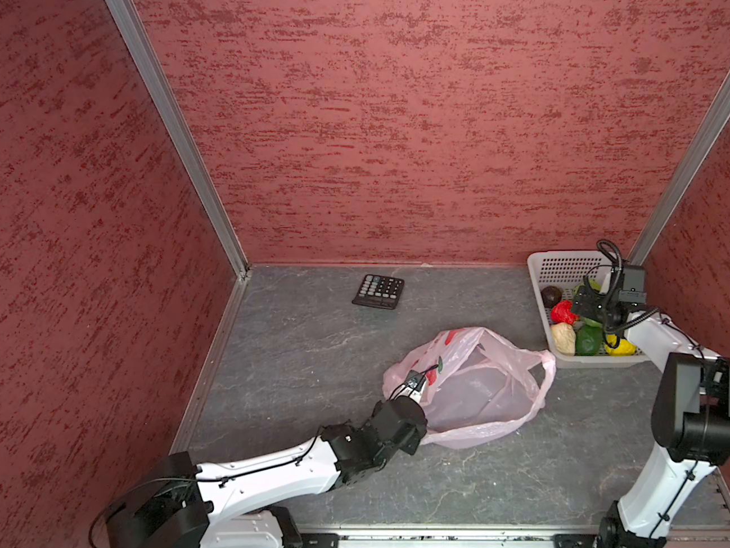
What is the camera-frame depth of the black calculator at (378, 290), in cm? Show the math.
Opposite edges: (357, 287), (400, 293)
Physical size ≈ 12.6 cm
Size in the image = √((400 − 357)² + (293 − 287)²) = 43 px
Focal length ≈ 410 px
Distance = focal length × physical size ÷ size in the image = 410 × 12.6 ÷ 43 = 120.1 cm
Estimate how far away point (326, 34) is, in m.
0.787
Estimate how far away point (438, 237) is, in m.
1.184
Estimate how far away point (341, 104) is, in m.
0.892
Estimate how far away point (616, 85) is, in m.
0.865
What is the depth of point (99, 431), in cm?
71.5
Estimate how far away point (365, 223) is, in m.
1.144
